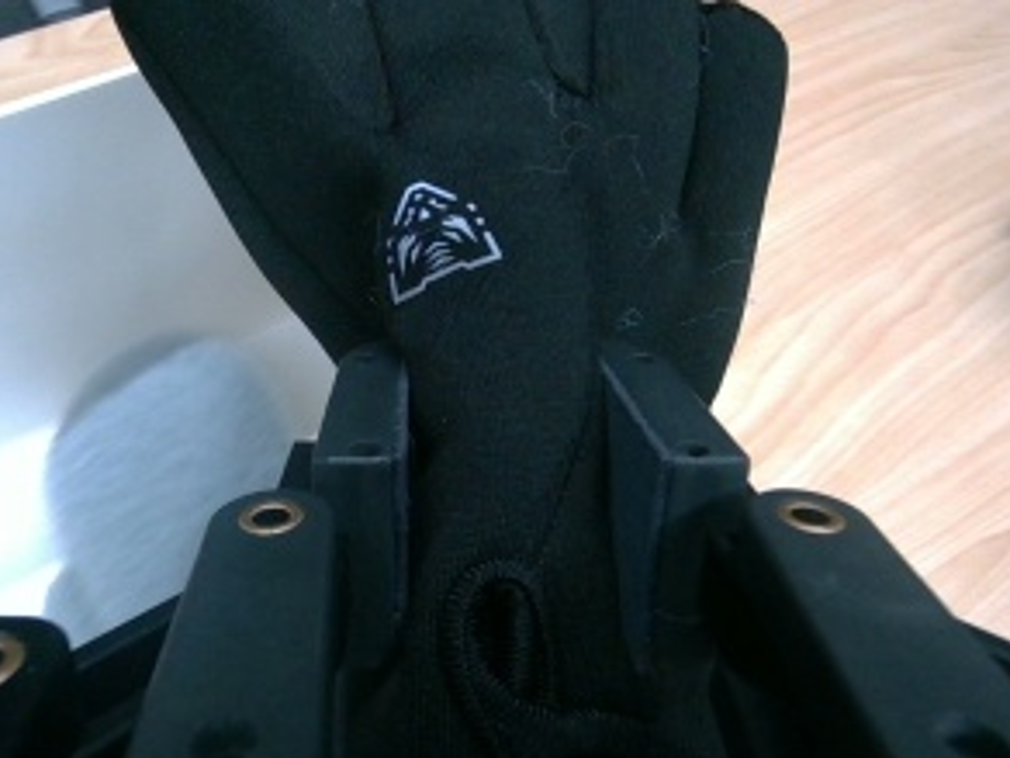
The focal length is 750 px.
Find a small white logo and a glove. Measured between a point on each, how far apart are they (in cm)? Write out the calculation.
Small white logo: at (437, 244), depth ~ 10.4 cm
Glove: at (485, 164), depth ~ 10.8 cm
Offset in the image plane ~ 1.4 cm
Depth offset = 10.8 - 10.4 = 0.4 cm
Straight-line distance = sqrt(offset in the image plane**2 + depth offset**2) = sqrt(1.4**2 + 0.4**2) = 1.5 cm
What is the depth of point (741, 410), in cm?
34.8
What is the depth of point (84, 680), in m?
0.067
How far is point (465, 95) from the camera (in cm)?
11.4
